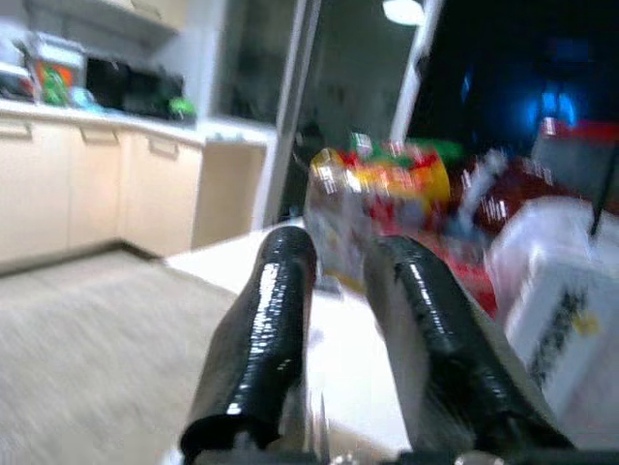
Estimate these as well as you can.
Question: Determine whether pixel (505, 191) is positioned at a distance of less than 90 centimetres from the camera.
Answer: Yes.

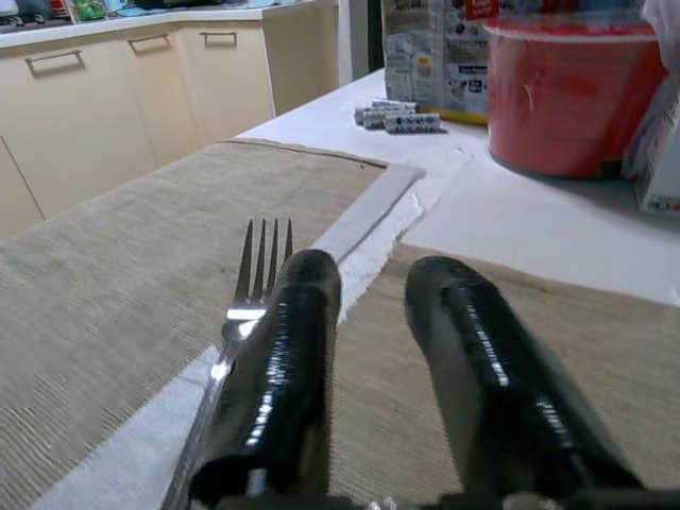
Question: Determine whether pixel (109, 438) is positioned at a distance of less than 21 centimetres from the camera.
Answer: Yes.

